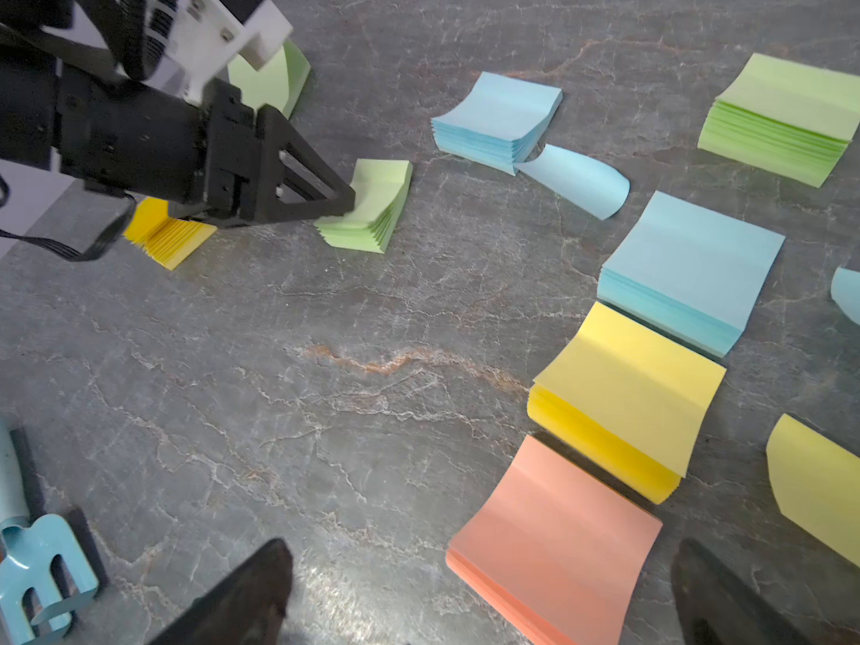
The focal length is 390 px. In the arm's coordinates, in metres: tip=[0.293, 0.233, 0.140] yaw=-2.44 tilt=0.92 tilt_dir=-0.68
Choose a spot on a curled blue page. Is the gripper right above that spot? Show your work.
Curled blue page: pixel (581, 179)
Where the gripper would land: (530, 552)
Error right in the picture ≈ 0.045 m
Error up in the picture ≈ 0.221 m
Picture right, in the arm's axes = (cos(yaw), sin(yaw)) = (cos(-2.44), sin(-2.44)) = (-0.764, -0.645)
Picture up, in the arm's axes = (-sin(yaw), cos(yaw)) = (0.645, -0.764)
Move = error right * picture right + error up * picture up = 0.045 * (-0.764, -0.645) + 0.221 * (0.645, -0.764) = (0.108, -0.198) m
Goal = tip + move = (0.293, 0.233) + (0.108, -0.198) = (0.401, 0.035) m
Length of the move = sqrt(0.108^2 + (-0.198)^2) = 0.226 m
Lined up (within 0.02 m)? 0.226 >= 0.02, so no
